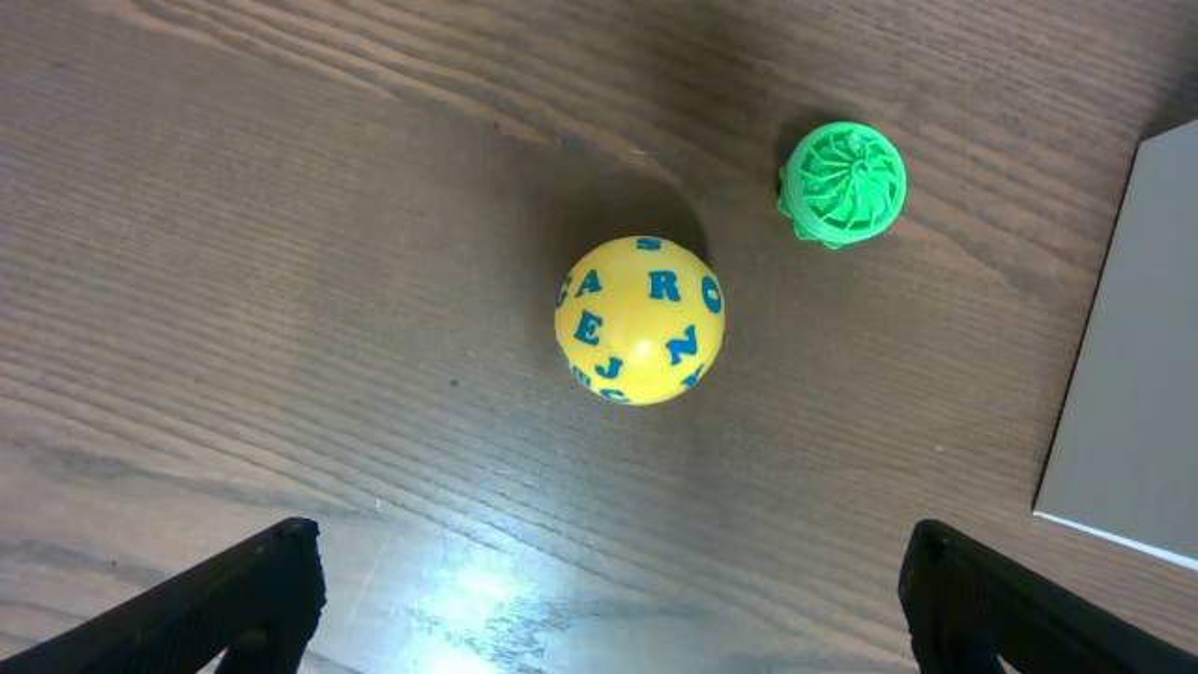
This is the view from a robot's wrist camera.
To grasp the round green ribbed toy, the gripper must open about 2.0in.
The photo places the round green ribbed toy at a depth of 10.0in.
